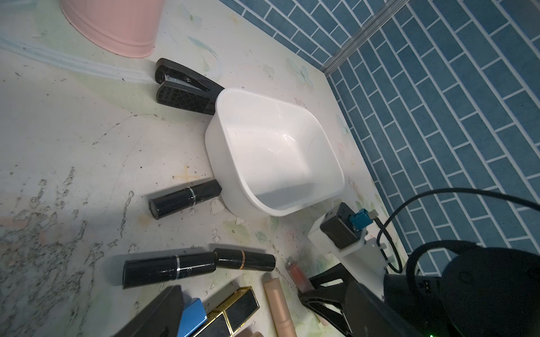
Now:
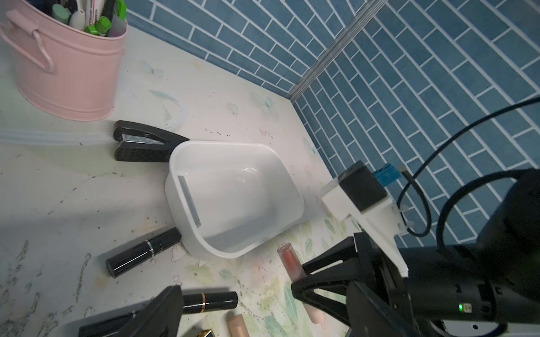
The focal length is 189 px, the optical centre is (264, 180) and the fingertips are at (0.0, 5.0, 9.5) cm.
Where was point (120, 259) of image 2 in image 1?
[164, 201]
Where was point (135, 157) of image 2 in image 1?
[176, 100]
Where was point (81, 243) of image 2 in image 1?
[125, 179]
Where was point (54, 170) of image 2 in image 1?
[98, 101]
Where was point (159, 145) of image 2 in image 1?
[201, 92]
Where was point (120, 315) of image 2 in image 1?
[163, 257]
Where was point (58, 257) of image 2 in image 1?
[103, 189]
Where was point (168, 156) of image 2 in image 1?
[210, 104]
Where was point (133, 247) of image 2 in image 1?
[175, 192]
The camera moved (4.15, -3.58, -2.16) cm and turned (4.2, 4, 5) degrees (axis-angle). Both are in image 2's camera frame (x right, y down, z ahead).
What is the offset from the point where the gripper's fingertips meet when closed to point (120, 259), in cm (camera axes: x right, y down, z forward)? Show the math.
In image 1: (164, 201)
Lens distortion: small, but non-square pixels can throw off triangulation
Estimated depth: about 19.6 cm
Right of the camera: about -14.9 cm
Down from the camera: about 7.6 cm
Offset = (right, down, depth) - fingertips = (-14.9, 7.6, 19.6) - (0.0, 5.0, 9.5) = (-14.9, 2.6, 10.1) cm
Would closing now pinch that exact spot? no
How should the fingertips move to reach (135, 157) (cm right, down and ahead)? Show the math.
In image 1: (176, 100)
Lens distortion: small, but non-square pixels can throw off triangulation
Estimated depth: about 25.9 cm
Right of the camera: about -17.6 cm
Down from the camera: about -3.0 cm
Offset = (right, down, depth) - fingertips = (-17.6, -3.0, 25.9) - (0.0, 5.0, 9.5) = (-17.6, -8.0, 16.4) cm
Would closing now pinch that exact spot? no
